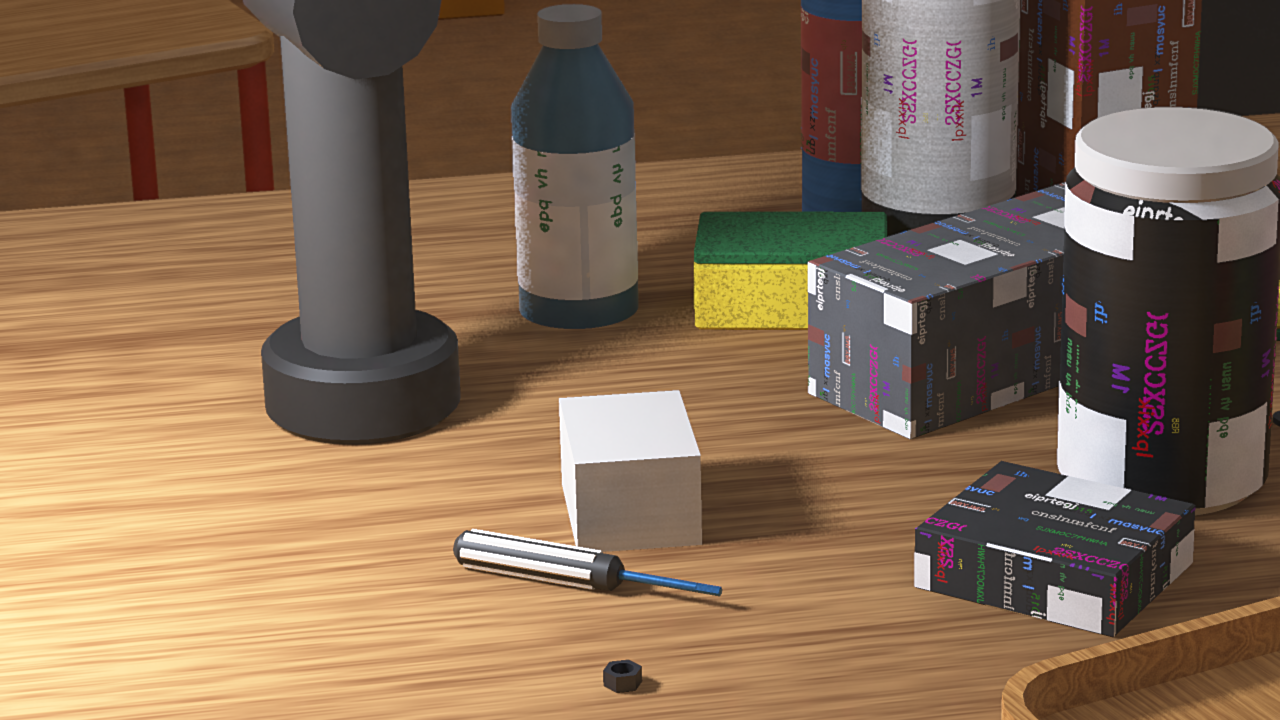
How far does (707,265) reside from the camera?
1496 millimetres

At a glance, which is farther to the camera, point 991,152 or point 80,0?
point 80,0

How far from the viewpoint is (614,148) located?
148.7 centimetres

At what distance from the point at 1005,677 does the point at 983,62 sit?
1.381 feet

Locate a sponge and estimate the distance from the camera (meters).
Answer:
[768,263], 1.492 meters

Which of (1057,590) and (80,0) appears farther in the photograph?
(80,0)

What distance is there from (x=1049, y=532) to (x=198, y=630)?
33.3 cm

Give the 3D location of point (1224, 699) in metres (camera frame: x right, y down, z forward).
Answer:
(0.213, 0.124, 1.154)

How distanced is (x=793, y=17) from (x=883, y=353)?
3376 millimetres

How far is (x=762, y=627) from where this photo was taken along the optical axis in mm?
1222

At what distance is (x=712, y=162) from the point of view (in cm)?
173.7

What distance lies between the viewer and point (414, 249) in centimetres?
162.1

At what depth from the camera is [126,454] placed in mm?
1389

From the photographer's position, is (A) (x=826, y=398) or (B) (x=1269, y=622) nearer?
(B) (x=1269, y=622)

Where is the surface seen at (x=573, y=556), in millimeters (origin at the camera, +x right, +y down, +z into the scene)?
(-26, 78, 1251)

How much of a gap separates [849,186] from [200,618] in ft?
1.646

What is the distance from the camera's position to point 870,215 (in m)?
1.535

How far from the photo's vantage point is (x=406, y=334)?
4.602 ft

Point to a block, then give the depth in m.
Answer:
(630,471), 1.275 m
